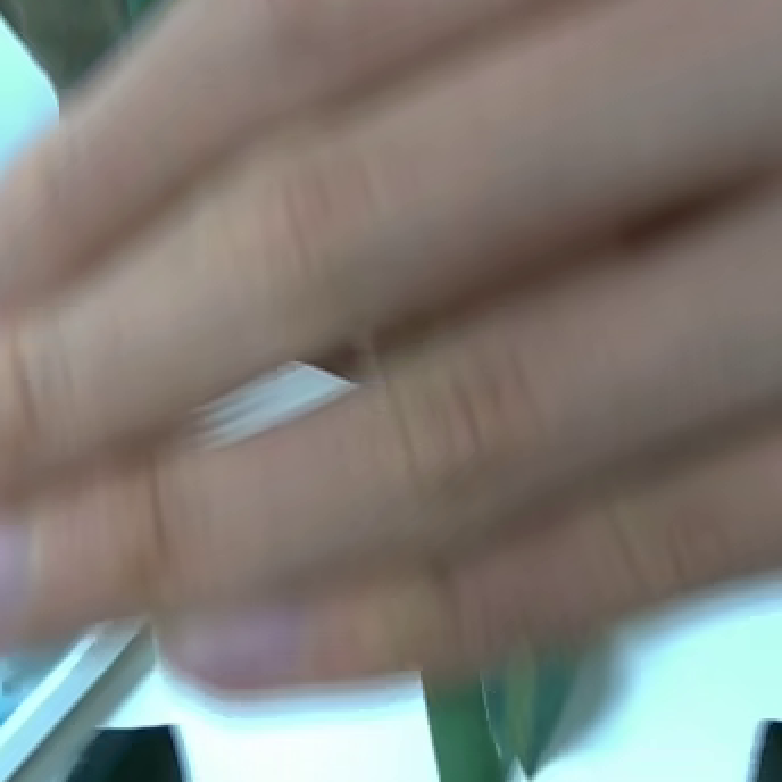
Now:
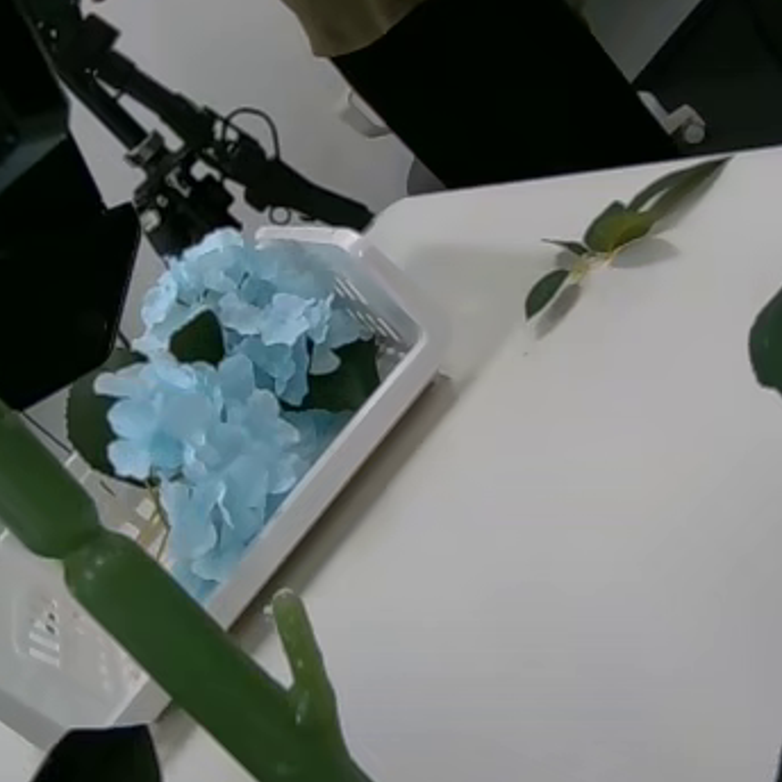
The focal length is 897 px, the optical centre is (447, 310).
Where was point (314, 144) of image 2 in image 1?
hidden
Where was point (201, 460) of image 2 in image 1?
out of view
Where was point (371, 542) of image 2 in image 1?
out of view
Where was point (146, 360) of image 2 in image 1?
out of view
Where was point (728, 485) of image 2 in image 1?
out of view
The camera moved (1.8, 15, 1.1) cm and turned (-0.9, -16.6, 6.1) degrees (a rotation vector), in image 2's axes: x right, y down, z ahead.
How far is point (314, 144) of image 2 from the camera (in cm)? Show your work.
In image 1: hidden, so can't triangulate
Depth ~ 226.9 cm
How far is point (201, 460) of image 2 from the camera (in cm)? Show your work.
In image 1: out of view, so can't triangulate
Depth ~ 55.0 cm
